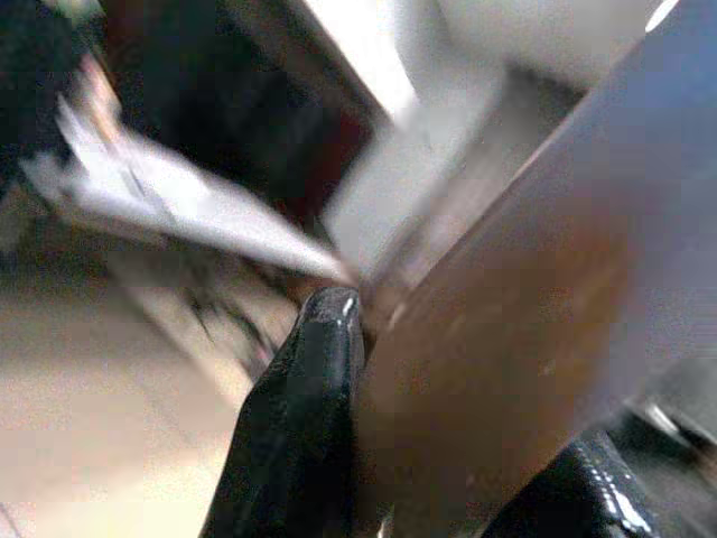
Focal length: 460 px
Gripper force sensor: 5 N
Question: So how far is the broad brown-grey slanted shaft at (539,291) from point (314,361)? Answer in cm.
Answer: approx. 3.5 centimeters

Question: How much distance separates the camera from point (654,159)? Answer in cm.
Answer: approx. 5.7 centimeters

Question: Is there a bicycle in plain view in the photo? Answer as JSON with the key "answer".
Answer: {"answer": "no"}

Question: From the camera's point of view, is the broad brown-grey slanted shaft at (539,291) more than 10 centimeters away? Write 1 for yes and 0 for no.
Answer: 0

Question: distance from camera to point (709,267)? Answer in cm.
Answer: approx. 5.8 centimeters

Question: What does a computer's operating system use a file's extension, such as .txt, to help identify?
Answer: The type of file

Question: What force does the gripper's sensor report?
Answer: The gripper's force sensor reports 5 N.

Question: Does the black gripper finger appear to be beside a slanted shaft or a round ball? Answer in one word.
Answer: Shaft

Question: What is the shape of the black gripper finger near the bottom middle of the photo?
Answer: Tapered with a blunt tip

